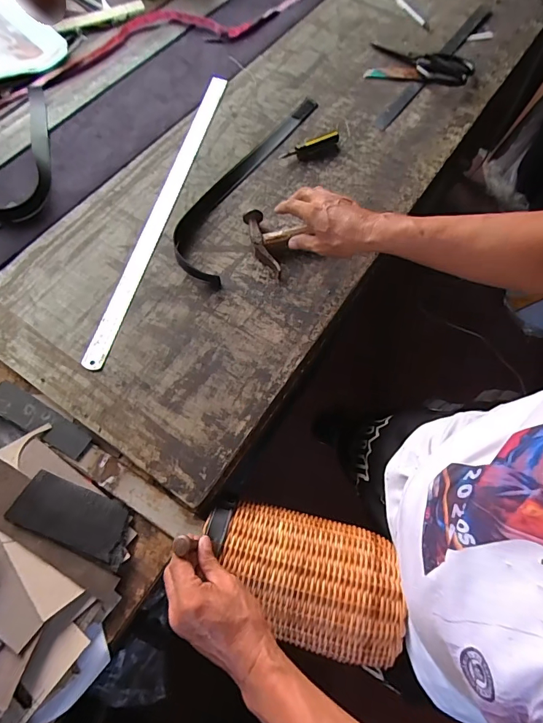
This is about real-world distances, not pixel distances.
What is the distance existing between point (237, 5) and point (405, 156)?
58.6cm

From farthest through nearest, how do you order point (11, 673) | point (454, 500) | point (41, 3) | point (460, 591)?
point (41, 3) → point (11, 673) → point (454, 500) → point (460, 591)

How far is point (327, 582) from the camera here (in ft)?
1.500

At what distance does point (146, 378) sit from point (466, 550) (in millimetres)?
424

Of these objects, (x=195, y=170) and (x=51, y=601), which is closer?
(x=51, y=601)

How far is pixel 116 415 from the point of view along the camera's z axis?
0.526 meters

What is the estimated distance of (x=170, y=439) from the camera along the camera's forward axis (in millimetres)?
515

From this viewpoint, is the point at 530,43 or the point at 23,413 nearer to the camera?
the point at 23,413

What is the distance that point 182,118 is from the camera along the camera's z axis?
747mm

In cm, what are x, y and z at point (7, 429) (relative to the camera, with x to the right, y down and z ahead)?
(-35.8, 9.3, 53.2)

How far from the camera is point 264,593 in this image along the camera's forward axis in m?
0.459

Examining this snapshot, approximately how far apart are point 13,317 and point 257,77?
65.4 centimetres

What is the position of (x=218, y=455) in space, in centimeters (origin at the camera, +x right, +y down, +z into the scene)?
(-6.9, 12.3, 51.0)

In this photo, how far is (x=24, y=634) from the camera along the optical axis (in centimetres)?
42.5

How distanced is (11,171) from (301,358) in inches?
23.34

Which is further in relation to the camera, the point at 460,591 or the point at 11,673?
the point at 11,673

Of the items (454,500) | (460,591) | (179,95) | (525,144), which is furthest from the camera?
(525,144)

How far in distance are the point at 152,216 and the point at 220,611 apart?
0.575 metres

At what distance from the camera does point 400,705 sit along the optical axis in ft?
1.701

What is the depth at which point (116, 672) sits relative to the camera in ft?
2.368

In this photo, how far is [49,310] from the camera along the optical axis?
58.3 centimetres

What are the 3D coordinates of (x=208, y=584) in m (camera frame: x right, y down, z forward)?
(-0.060, 0.212, 0.371)

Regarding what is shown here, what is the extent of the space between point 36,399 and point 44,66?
68.7cm
